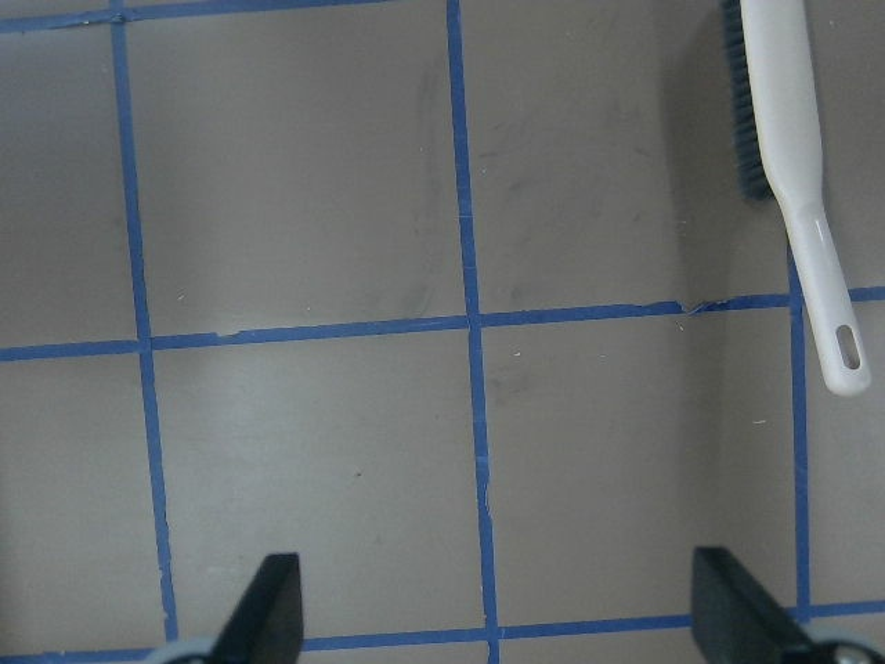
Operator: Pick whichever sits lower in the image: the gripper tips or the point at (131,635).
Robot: The point at (131,635)
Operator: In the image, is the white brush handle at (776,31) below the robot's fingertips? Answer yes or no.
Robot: No
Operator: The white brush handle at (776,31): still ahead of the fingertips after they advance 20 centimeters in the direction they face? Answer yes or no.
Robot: Yes
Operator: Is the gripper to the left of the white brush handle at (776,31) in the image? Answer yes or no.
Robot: Yes
